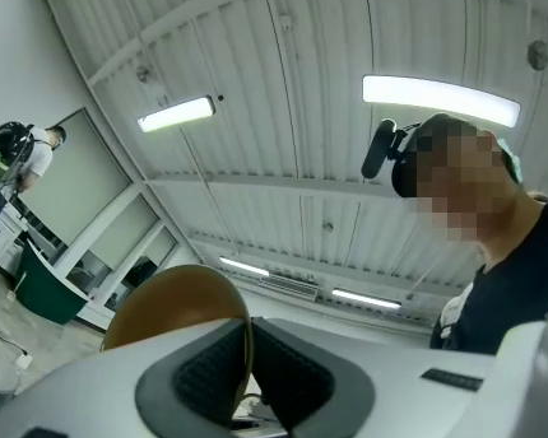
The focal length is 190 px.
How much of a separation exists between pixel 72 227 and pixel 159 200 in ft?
5.605

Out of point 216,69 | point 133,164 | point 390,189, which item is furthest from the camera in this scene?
point 133,164

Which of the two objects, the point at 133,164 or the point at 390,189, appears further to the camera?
the point at 133,164

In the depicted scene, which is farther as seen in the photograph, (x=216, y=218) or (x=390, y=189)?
(x=216, y=218)

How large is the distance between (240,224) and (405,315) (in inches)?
157.02

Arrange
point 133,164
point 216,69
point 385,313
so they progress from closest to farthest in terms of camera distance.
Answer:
point 216,69 → point 133,164 → point 385,313

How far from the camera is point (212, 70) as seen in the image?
1581 mm

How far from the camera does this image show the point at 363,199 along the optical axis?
1986mm

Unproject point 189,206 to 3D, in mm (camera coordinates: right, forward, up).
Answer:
(-1662, 3545, 251)

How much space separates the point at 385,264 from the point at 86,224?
192.18 inches

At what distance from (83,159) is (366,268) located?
4.915m

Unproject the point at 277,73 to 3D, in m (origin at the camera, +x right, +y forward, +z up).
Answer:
(0.068, 1.486, 1.284)

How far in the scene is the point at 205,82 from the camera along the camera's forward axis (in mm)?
1686

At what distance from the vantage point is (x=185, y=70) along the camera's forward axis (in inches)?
63.70

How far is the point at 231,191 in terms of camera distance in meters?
2.821

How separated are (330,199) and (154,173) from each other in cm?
306.7

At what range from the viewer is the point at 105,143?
7.770ft

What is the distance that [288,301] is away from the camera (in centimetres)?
416.5

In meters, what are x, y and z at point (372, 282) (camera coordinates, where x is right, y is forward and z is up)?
(1.641, 2.979, -1.011)

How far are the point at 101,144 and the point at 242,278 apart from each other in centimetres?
425.1

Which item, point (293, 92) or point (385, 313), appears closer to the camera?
point (293, 92)

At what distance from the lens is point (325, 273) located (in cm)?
323.9

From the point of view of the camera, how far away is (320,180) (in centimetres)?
218.6
